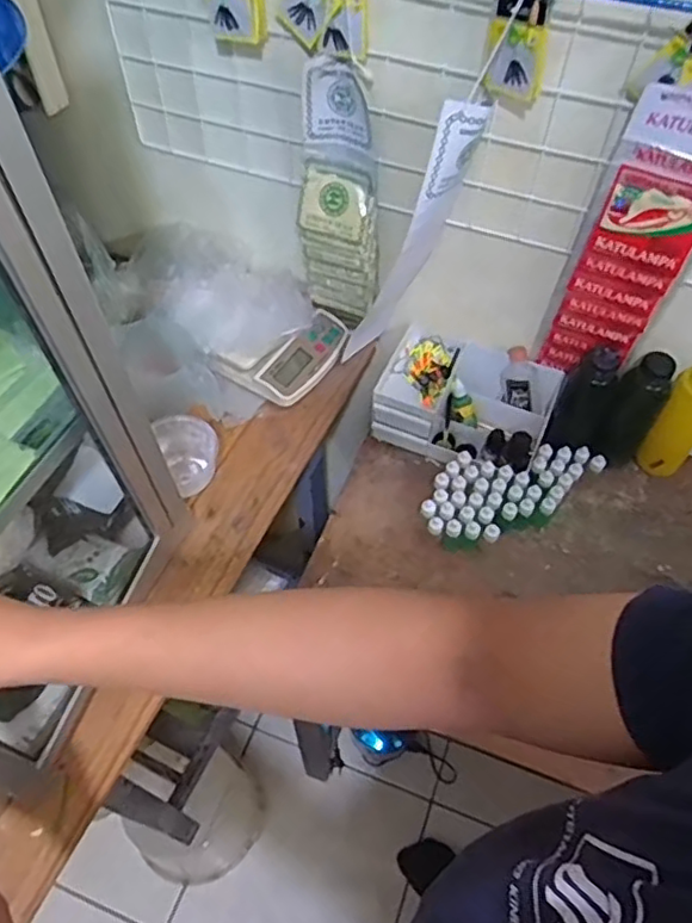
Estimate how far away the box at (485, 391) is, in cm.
95.2
